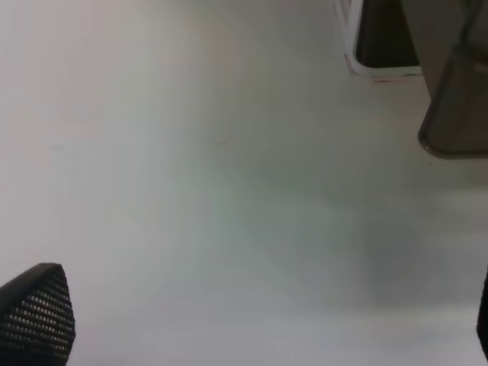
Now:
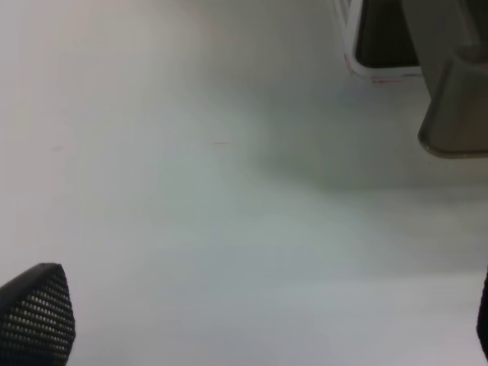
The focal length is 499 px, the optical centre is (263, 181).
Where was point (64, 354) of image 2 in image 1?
on the gripper
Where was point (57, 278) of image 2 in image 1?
on the gripper
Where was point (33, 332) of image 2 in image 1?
on the gripper
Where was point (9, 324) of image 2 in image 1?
on the gripper
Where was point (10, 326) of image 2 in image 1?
on the gripper
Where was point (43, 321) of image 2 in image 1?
on the gripper
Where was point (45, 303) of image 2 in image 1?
on the gripper
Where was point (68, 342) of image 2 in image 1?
on the gripper
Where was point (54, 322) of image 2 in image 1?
on the gripper
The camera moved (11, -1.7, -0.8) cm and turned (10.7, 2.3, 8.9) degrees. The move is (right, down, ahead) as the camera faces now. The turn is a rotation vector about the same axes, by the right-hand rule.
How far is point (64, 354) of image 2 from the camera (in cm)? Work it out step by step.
In image 1: it moves with the camera, so can't triangulate
Depth ≈ 11.7 cm
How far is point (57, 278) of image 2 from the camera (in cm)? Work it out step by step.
In image 1: it moves with the camera, so can't triangulate
Depth ≈ 11.4 cm
